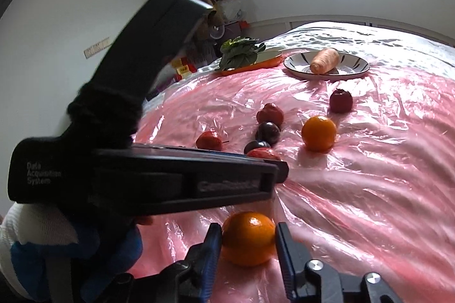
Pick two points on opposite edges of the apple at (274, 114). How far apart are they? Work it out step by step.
Real size: about 3.3 cm
Edges: (258, 111), (284, 117)
Apparent size = sqrt((284 - 258)^2 + (117 - 111)^2) = 27 px
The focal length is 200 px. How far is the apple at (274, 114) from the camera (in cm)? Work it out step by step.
Depth = focal length * real size / apparent size = 200 * 3.3 / 27 = 24.4 cm
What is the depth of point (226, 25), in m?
1.589
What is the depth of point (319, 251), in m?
0.114
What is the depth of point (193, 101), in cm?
33.9
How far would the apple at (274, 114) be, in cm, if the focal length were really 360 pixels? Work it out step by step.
Depth = focal length * real size / apparent size = 360 * 3.3 / 27 = 44.0 cm
